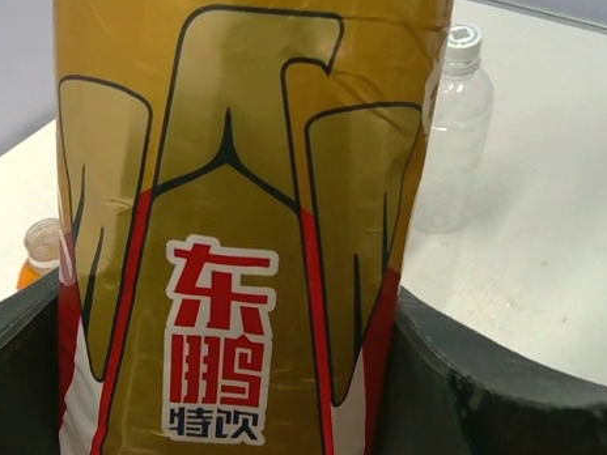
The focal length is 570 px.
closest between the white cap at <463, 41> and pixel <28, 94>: The white cap at <463, 41>
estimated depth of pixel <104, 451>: 0.091 m
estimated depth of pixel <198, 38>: 0.072 m
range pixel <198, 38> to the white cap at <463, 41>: 0.377 m
